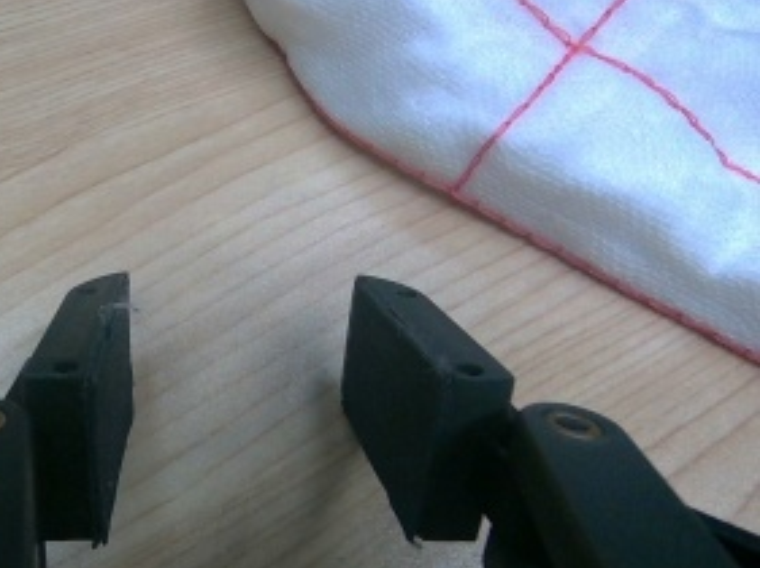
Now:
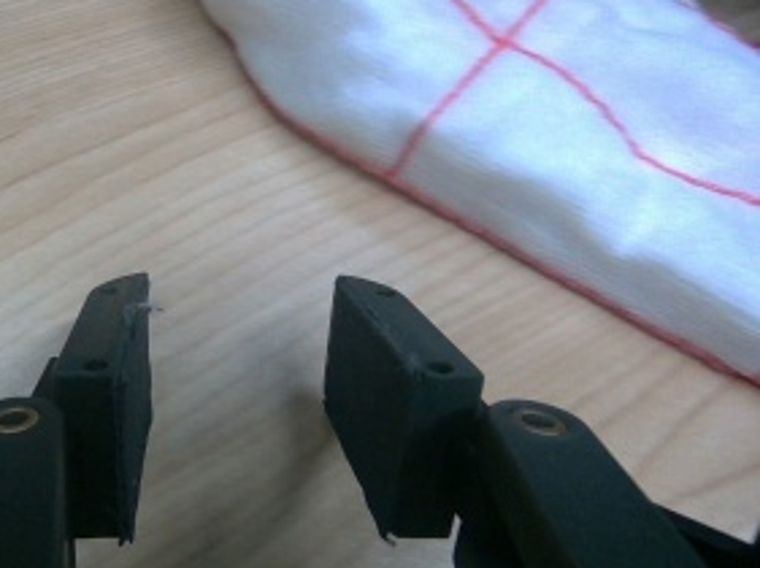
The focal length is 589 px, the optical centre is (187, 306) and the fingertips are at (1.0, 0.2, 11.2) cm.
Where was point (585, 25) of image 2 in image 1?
[668, 27]
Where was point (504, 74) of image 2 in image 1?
[580, 82]
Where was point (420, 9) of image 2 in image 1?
[487, 14]
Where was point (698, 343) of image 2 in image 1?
out of view
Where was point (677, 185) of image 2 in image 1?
out of view
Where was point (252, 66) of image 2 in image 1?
[305, 76]
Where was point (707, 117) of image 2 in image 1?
out of view
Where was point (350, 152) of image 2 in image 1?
[410, 165]
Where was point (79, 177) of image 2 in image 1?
[129, 194]
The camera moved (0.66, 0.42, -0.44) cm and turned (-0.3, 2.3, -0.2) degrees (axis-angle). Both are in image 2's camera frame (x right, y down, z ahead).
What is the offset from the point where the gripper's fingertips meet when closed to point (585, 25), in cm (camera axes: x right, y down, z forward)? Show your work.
Match in image 1: (668, 27)
Lens distortion: small
Without the rotation = (668, 27) rotated by (0.3, -2.3, 0.2) degrees = (632, 34)
Shift in x = 632 - 585 = 47 px
Pixels from centre = 632 - 187 = 445 px
Depth = (focal length × move right - pixels from centre × move ahead) / shift = (589 × 0.66 - 445 × (-0.44)) / 47 = (388.74 - (-195.8)) / 47 = 584.54 / 47 = 12.4 cm
Right of the camera = (x - centre x) × depth / focal length = (585 - 187) × 12.4 / 589 = 8.4 cm
Down from the camera = (y - centre y) × depth / focal length = (25 - 306) × 12.4 / 589 = -5.9 cm
From the fingertips = (right, down, depth) - fingertips = (8.4, -5.9, 12.4) - (1.0, 0.2, 11.2) = (7.4, -6.1, 1.2) cm
Between the fingers? no
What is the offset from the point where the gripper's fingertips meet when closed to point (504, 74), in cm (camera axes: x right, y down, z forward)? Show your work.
Match in image 1: (580, 82)
Lens distortion: small
Without the rotation = (580, 82) rotated by (0.3, -2.3, 0.2) degrees = (548, 86)
Shift in x = 548 - 504 = 44 px
Pixels from centre = 548 - 187 = 361 px
Depth = (focal length × move right - pixels from centre × move ahead) / shift = (589 × 0.66 - 361 × (-0.44)) / 44 = (388.74 - (-158.84)) / 44 = 547.58 / 44 = 12.4 cm
Right of the camera = (x - centre x) × depth / focal length = (504 - 187) × 12.4 / 589 = 6.7 cm
Down from the camera = (y - centre y) × depth / focal length = (74 - 306) × 12.4 / 589 = -4.9 cm
From the fingertips = (right, down, depth) - fingertips = (6.7, -4.9, 12.4) - (1.0, 0.2, 11.2) = (5.7, -5.1, 1.2) cm
Between the fingers? no
